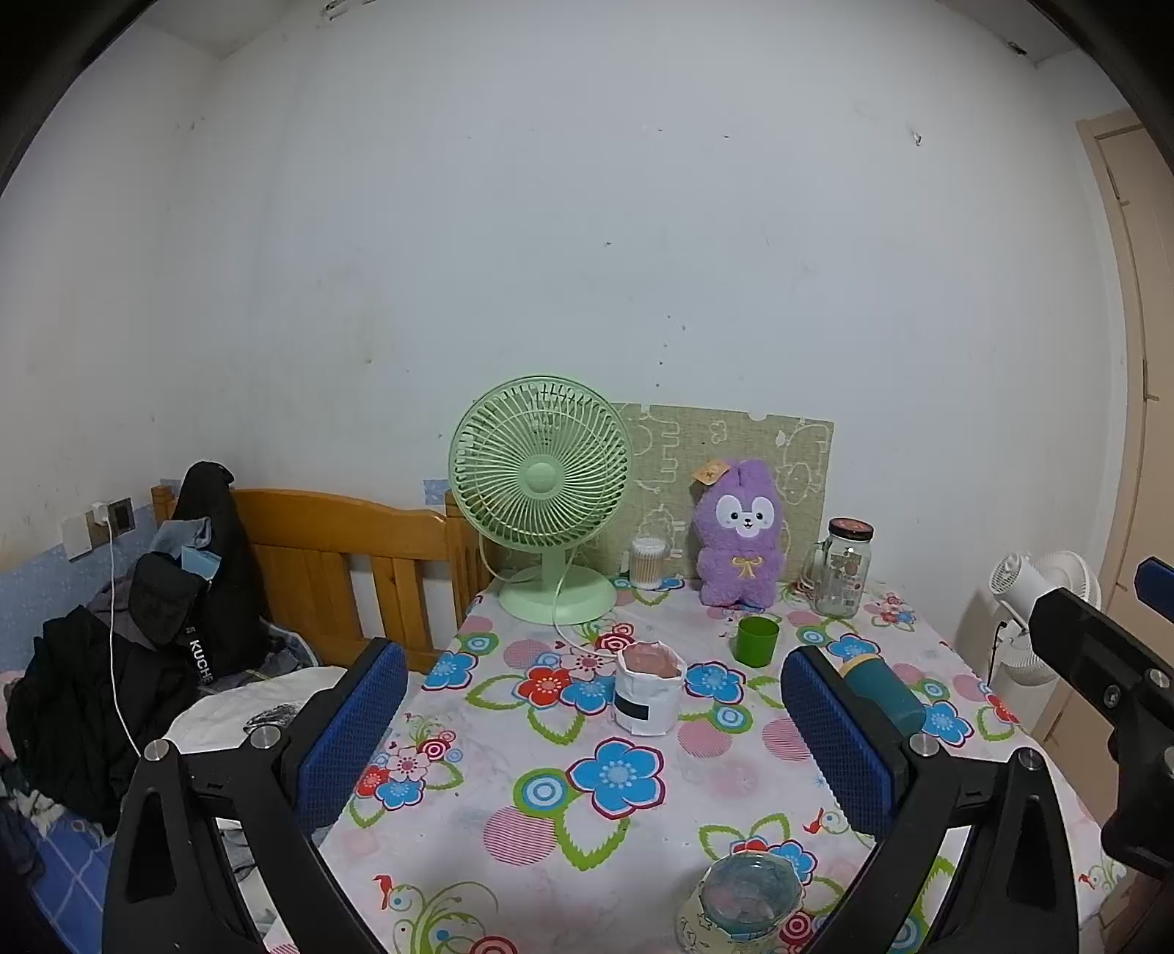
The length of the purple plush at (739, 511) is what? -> Somewhere around 214 mm.
